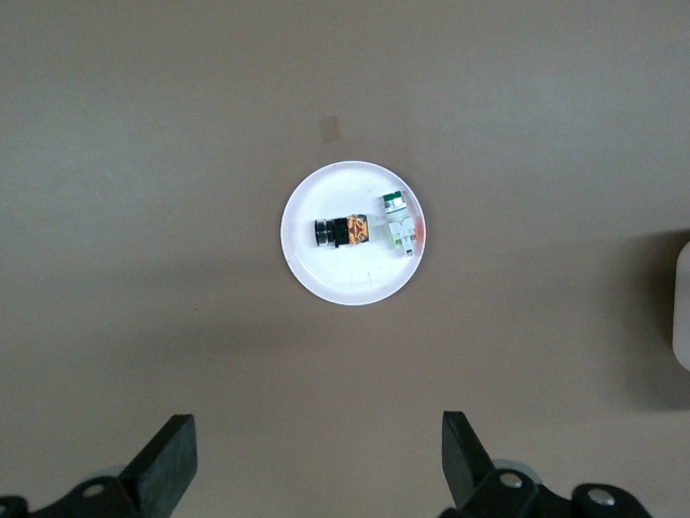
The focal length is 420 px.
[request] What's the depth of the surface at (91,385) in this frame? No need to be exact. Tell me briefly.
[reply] Depth: 60 cm.
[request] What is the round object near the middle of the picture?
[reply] A white plate
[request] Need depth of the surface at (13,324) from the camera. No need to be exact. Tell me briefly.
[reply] I'd estimate 58 cm.
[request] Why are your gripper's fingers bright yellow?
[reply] They aren't bright yellow; the gripper's fingers are black.
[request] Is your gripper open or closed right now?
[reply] My gripper is open, with its two fingers spread well apart.
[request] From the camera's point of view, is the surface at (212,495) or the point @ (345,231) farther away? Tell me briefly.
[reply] That's the surface at (212,495).
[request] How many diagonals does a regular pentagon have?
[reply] A regular pentagon has five diagonals.
